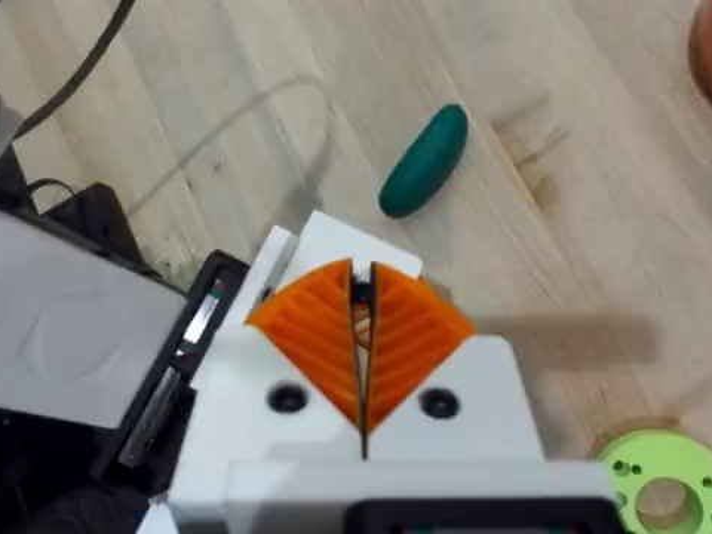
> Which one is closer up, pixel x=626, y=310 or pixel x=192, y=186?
Pixel x=626, y=310.
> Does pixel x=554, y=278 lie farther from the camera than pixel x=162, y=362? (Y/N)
Y.
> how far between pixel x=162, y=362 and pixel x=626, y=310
Around 303 mm.
